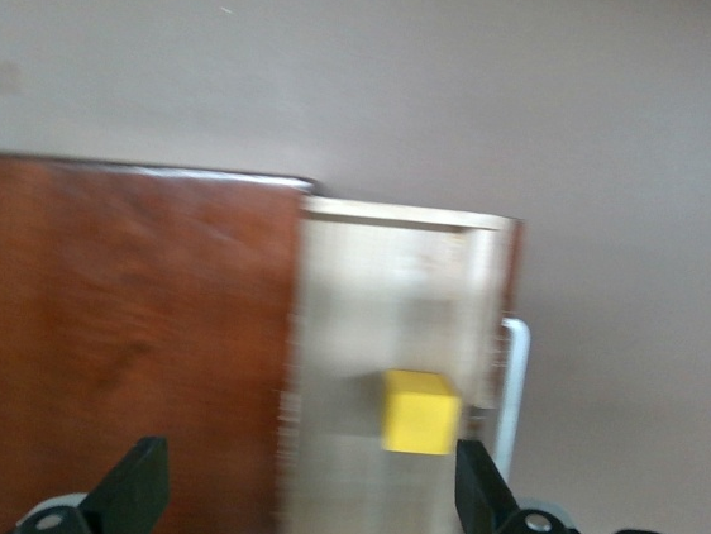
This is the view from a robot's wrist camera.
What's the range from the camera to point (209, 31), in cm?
about 47.7 centimetres

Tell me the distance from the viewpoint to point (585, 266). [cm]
about 53.6 centimetres

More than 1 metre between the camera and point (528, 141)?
no

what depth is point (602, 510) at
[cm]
about 58.5 centimetres

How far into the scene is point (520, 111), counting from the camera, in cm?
about 50.6 centimetres

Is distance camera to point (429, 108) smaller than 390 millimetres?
no

